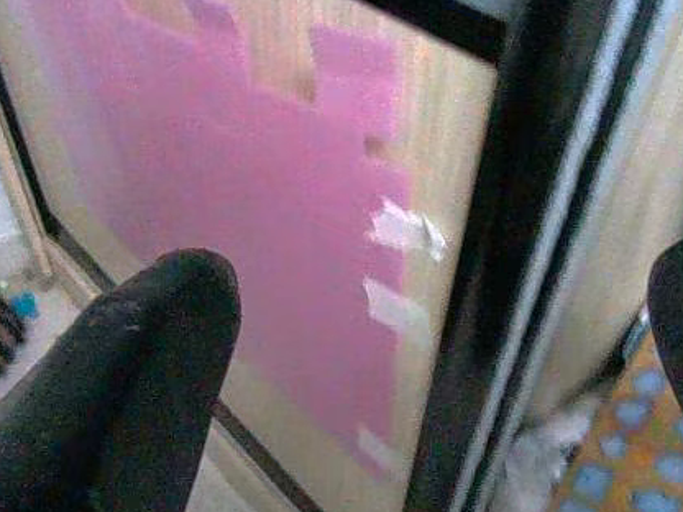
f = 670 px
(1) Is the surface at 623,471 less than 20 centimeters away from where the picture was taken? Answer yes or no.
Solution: no
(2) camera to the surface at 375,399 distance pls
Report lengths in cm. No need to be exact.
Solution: 46 centimeters
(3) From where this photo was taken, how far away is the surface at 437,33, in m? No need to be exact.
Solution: 0.26 meters
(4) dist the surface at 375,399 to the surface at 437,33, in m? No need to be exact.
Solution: 0.27 meters
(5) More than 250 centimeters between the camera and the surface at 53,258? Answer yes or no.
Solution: no
